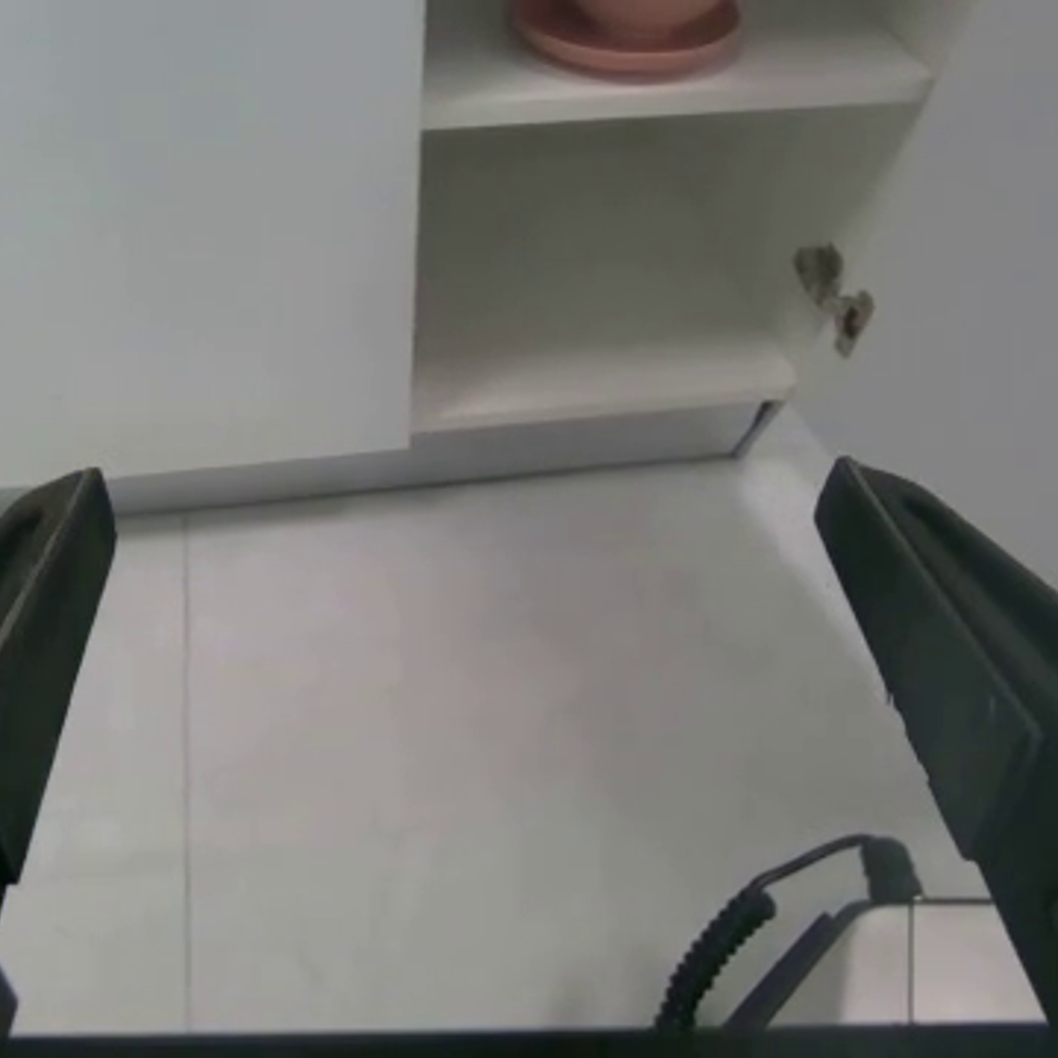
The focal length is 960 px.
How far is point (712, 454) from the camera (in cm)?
100.9
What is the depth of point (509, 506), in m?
0.96
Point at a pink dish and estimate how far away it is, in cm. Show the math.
Location: (642, 60)
Edge pixels: (524, 39), (739, 39)
Size in pixels = 739 - 524 = 215 px
True size ~ 15.3 cm
Depth = focal length * true size / size in pixels = 960 * 15.3 / 215 = 68.3 cm
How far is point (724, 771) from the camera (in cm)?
78.7
